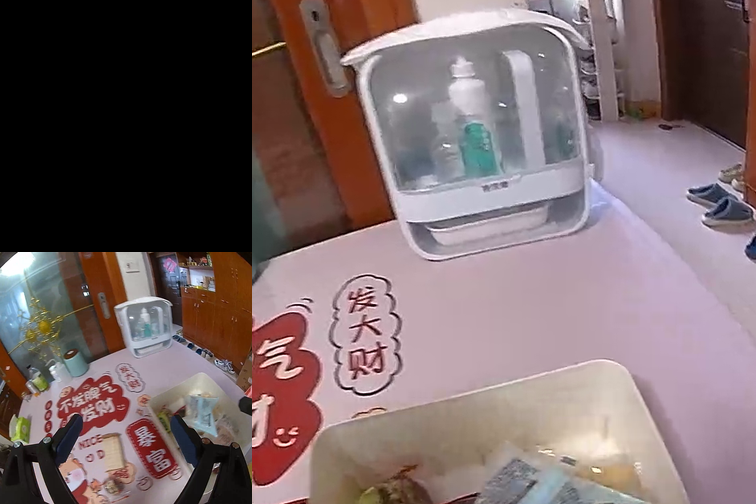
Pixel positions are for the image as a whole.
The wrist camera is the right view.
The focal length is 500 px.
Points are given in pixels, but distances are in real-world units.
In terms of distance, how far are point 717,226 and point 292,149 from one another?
5.935 ft

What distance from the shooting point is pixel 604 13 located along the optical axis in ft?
9.424

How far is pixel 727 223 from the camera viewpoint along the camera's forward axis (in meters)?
2.037

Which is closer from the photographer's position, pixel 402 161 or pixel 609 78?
pixel 402 161

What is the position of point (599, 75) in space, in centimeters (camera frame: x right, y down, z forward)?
(65.4, -118.6, 308.3)

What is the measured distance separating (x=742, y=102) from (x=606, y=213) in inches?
97.00

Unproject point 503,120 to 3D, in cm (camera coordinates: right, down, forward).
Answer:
(0.3, -16.3, 59.5)

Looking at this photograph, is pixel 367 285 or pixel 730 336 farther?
pixel 367 285

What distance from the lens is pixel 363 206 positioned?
784mm

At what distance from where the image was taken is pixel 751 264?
1.782 m

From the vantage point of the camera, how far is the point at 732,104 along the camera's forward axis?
2.715 meters

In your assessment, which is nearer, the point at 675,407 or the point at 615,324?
the point at 675,407

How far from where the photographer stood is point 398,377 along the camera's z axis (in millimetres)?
490

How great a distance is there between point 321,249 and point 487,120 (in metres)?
0.340

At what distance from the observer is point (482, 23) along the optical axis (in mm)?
533

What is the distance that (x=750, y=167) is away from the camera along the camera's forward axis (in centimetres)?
206.4

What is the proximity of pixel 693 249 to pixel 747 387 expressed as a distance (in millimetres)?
1563
